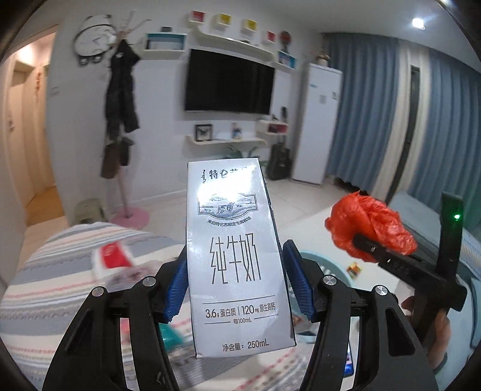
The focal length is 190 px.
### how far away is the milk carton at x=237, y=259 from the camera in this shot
10.1 centimeters.

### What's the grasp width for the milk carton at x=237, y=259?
5.4 centimeters.

